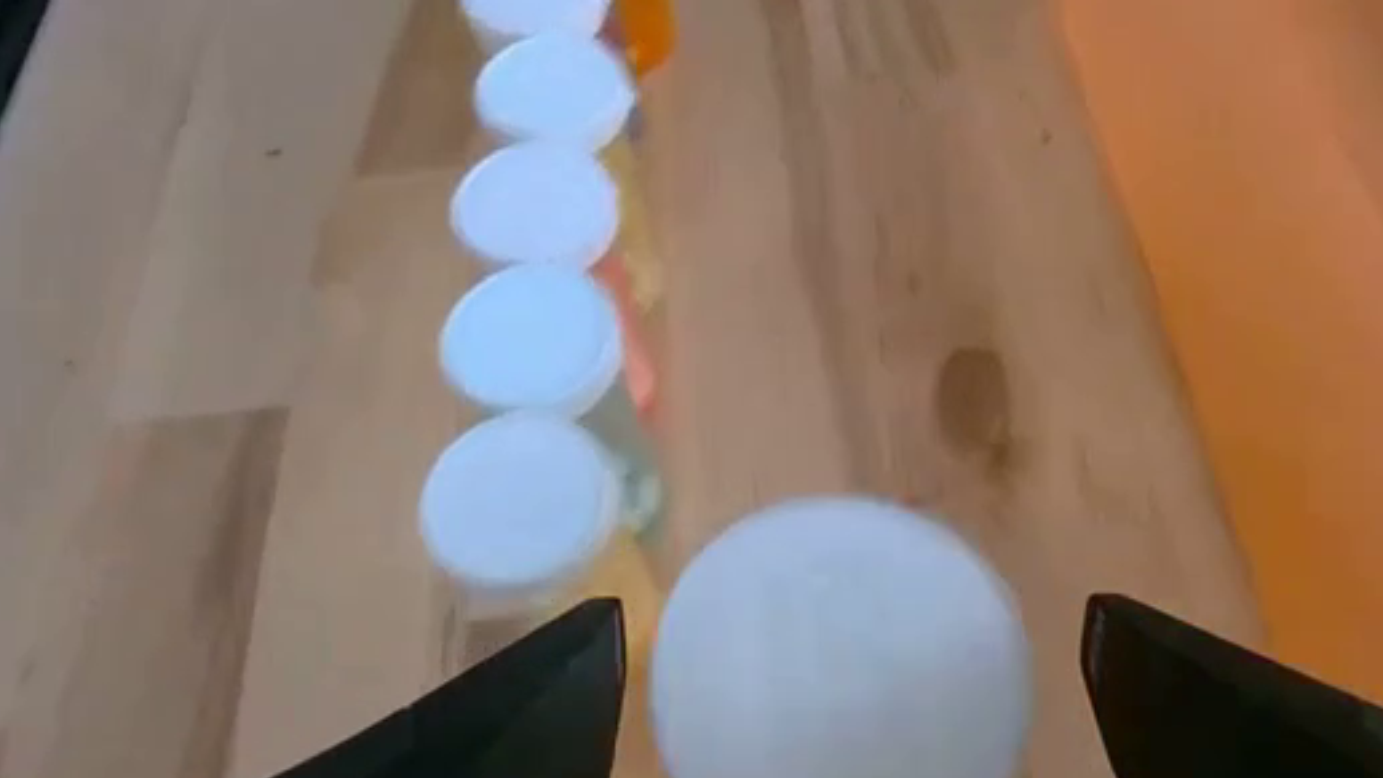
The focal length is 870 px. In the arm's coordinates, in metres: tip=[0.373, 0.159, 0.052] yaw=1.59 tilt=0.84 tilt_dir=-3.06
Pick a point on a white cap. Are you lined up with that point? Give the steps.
White cap: pixel (536, 212)
Where the gripper would land, going straight down: (861, 729)
Error right in the picture ≈ -0.051 m
Error up in the picture ≈ 0.070 m
Picture right, in the arm's axes = (cos(yaw), sin(yaw)) = (cos(1.59), sin(1.59)) = (-0.019, 1.000)
Picture up, in the arm's axes = (-sin(yaw), cos(yaw)) = (-1.000, -0.019)
Move = error right * picture right + error up * picture up = -0.051 * (-0.019, 1.000) + 0.070 * (-1.000, -0.019) = (-0.069, -0.052) m
Goal = tip + move = (0.373, 0.159) + (-0.069, -0.052) = (0.304, 0.107) m
Distance to move = sqrt((-0.069)^2 + (-0.052)^2) = 0.086 m
Lined up (within 0.02 m)? 0.086 >= 0.02, so no
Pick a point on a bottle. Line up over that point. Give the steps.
Bottle: pixel (525, 493)
Where the gripper would land, going straight down: (861, 729)
Error right in the picture ≈ -0.046 m
Error up in the picture ≈ 0.019 m
Picture right, in the arm's axes = (cos(yaw), sin(yaw)) = (cos(1.59), sin(1.59)) = (-0.019, 1.000)
Picture up, in the arm's axes = (-sin(yaw), cos(yaw)) = (-1.000, -0.019)
Move = error right * picture right + error up * picture up = -0.046 * (-0.019, 1.000) + 0.019 * (-1.000, -0.019) = (-0.018, -0.046) m
Goal = tip + move = (0.373, 0.159) + (-0.018, -0.046) = (0.355, 0.113) m
Distance to move = sqrt((-0.018)^2 + (-0.046)^2) = 0.049 m
Lined up before the move (within 0.02 m)? 0.049 >= 0.02, so no
